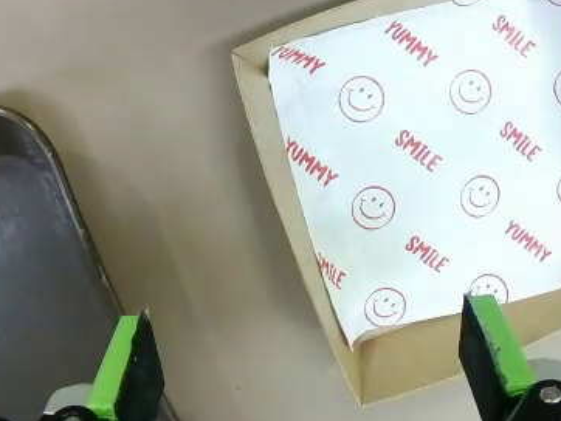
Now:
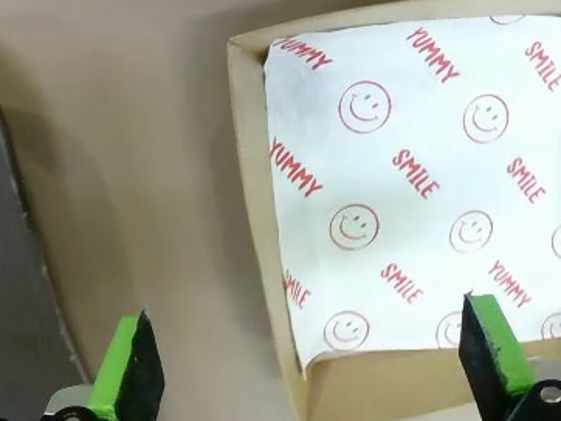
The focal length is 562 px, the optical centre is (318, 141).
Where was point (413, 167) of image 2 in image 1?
[414, 145]
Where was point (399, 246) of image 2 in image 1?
[417, 220]
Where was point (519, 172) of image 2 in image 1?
[512, 134]
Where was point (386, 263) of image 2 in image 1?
[409, 237]
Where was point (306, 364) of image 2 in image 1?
[352, 341]
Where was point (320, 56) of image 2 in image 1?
[314, 61]
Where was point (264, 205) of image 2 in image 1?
[289, 197]
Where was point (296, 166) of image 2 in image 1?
[312, 160]
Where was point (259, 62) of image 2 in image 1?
[263, 74]
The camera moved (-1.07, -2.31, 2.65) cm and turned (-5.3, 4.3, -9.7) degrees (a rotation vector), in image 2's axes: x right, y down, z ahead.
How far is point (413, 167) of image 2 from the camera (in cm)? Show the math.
Same point in image 1: (414, 145)
Lens distortion: small
With the camera's turn undone = (414, 145) rotated by (5.3, -4.3, 9.7) degrees = (374, 106)
Parallax in y = 106 - 167 = -61 px
Pixels from centre = 106 - 141 = -35 px
Depth = (focal length * move down - pixels from centre * move ahead) / parallax = (562 * (-2.31) - (-35) * 2.65) / (-61) = (-1298.22 - (-92.75)) / (-61) = -1205.47 / (-61) = 19.8 cm
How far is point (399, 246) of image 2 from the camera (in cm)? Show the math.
Same point in image 1: (417, 220)
Lens distortion: small
With the camera's turn undone = (417, 220) rotated by (5.3, -4.3, 9.7) degrees = (363, 179)
Parallax in y = 179 - 246 = -67 px
Pixels from centre = 179 - 141 = 38 px
Depth = (focal length * move down - pixels from centre * move ahead) / parallax = (562 * (-2.31) - 38 * 2.65) / (-67) = (-1298.22 - 100.7) / (-67) = -1398.92 / (-67) = 20.9 cm
